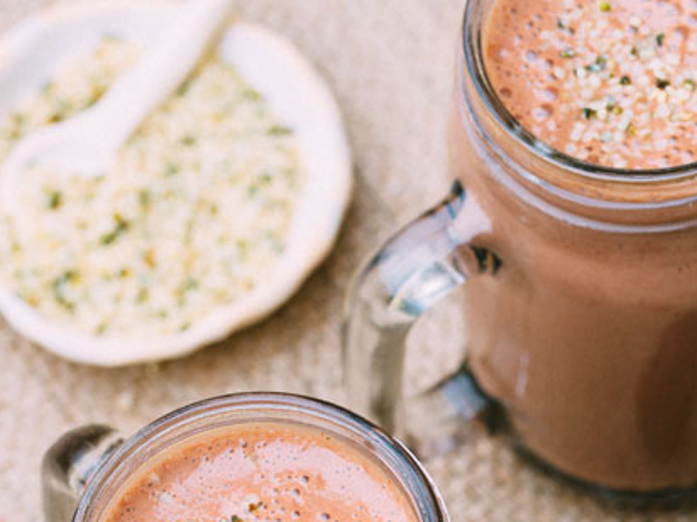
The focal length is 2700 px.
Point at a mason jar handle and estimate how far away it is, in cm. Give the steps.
Position in the image: (396, 315)
Endpoints: (403, 440), (457, 183)
Size in pixels = √((457 − 403)² + (440 − 183)²) = 263 px
Actual size ≈ 5.3 cm
Distance from the camera = focal length × actual size ÷ size in pixels = 2700 × 5.3 ÷ 263 = 54.4 cm
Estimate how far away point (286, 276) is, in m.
0.59
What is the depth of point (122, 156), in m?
0.61
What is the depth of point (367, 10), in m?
0.64
